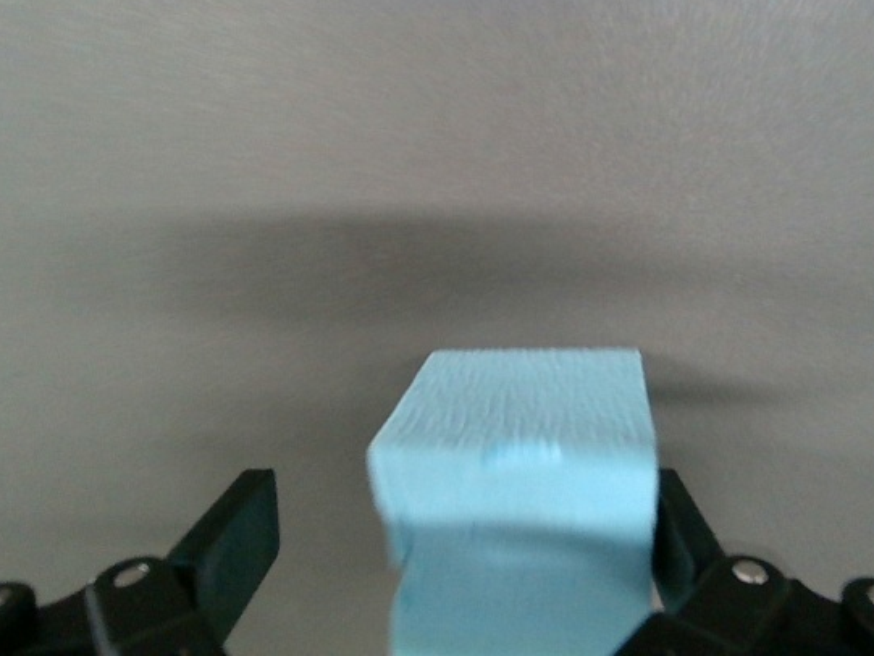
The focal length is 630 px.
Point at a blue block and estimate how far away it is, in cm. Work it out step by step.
Position in the image: (514, 458)
Edges: (377, 504), (655, 501)
Apparent size = sqrt((655 - 377)**2 + (504 - 501)**2) = 278 px
Physical size ~ 5.5 cm
Distance from the camera = focal length * physical size / apparent size = 630 * 5.5 / 278 = 12.5 cm
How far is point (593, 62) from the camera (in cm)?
15.6
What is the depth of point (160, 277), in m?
0.18
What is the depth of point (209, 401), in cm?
19.2
